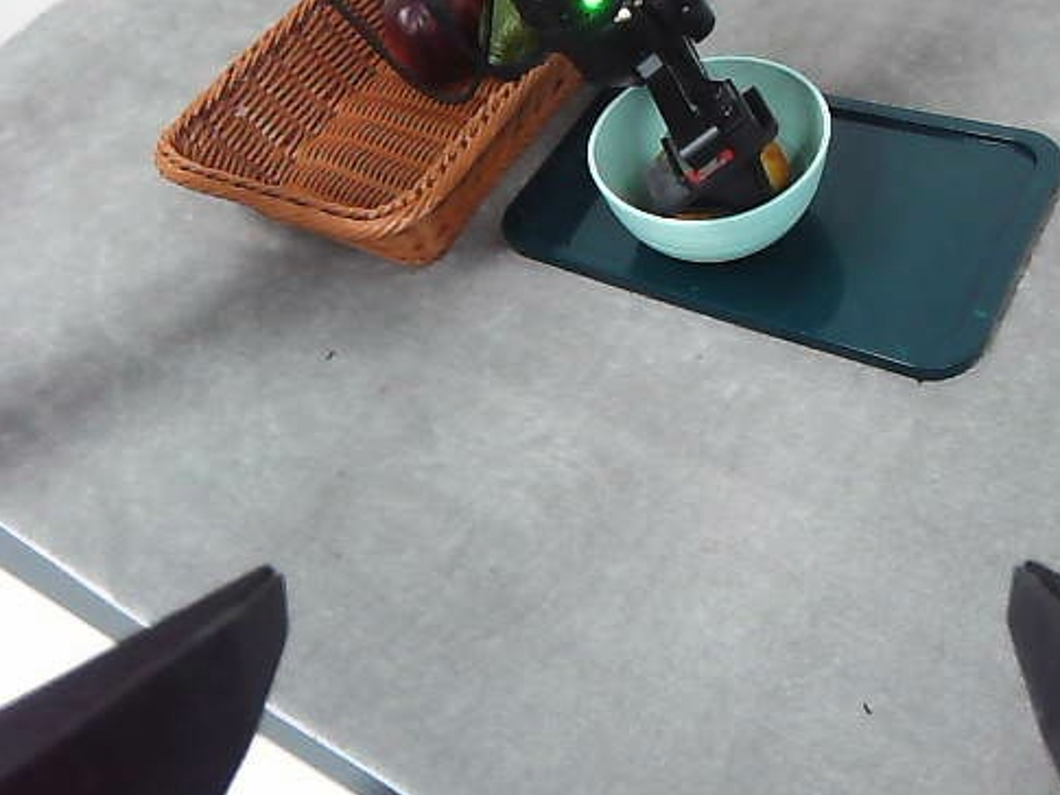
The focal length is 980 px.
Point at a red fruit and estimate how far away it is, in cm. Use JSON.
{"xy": [438, 55], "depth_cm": 59.2}
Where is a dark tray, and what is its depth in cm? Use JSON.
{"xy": [899, 269], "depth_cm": 47.7}
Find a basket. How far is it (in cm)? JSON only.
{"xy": [311, 134], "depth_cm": 61.9}
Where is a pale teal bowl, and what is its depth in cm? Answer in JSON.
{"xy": [626, 134], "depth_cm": 50.6}
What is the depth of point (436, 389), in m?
0.492
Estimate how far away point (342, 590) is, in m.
0.433
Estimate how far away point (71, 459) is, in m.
0.509
